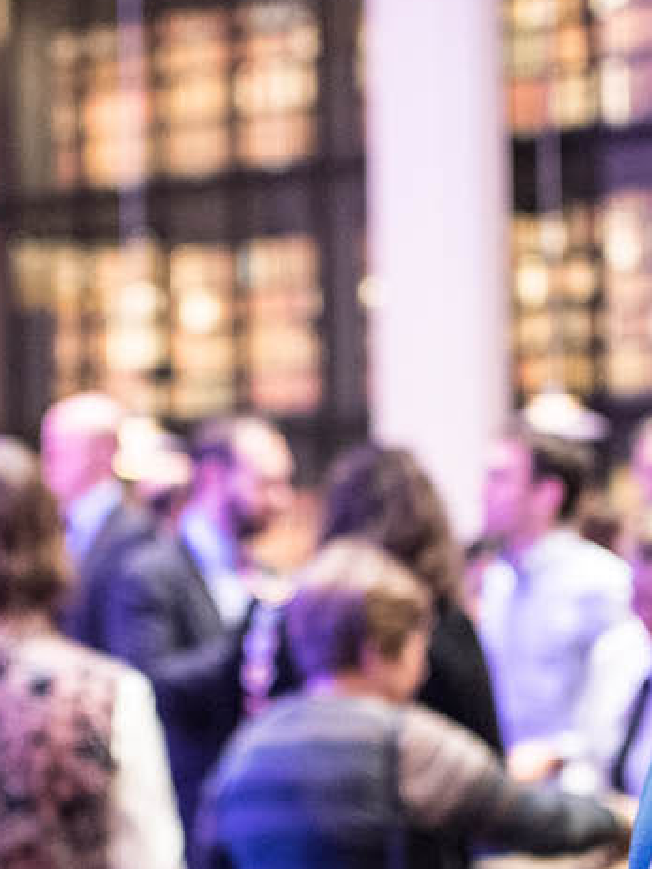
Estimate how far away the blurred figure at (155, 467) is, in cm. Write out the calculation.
Edges: (157, 420), (157, 520)
Physical size ≈ 32.8 cm
Size in the image = 520 - 420 = 100 px
Focal length ≈ 1820 px
Distance from the camera = focal length * physical size / size in the image = 1820 * 32.8 / 100 = 597.0 cm
